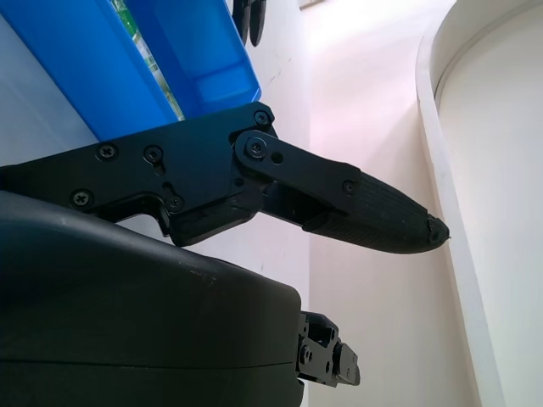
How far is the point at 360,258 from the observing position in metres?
0.642

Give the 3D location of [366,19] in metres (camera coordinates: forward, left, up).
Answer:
(0.928, -0.245, 0.520)

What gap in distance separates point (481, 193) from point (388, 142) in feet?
0.722

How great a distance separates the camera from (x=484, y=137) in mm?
663

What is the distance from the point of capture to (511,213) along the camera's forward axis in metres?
0.585

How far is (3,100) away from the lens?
0.183 meters

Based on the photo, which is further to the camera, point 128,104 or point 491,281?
point 491,281

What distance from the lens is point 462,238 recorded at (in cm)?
47.7

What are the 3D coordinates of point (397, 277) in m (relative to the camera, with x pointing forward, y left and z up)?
(0.600, -0.214, -0.132)

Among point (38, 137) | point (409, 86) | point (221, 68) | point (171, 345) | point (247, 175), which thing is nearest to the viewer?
point (171, 345)

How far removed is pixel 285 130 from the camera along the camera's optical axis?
58.8 centimetres

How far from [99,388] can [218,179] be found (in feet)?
0.162

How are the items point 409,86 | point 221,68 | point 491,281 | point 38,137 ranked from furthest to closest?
point 409,86 > point 491,281 > point 221,68 > point 38,137

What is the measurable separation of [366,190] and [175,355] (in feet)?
0.203

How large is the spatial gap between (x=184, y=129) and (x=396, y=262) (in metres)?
0.594

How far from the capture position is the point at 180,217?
0.267ft

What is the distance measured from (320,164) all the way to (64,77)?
0.197 meters

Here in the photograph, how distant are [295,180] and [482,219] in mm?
633

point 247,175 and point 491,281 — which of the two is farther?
point 491,281

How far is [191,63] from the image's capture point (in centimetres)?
33.0

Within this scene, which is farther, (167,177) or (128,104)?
(128,104)

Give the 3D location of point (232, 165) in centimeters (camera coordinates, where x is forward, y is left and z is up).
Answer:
(8.6, 1.2, 1.0)

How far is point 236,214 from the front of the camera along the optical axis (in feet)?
0.285
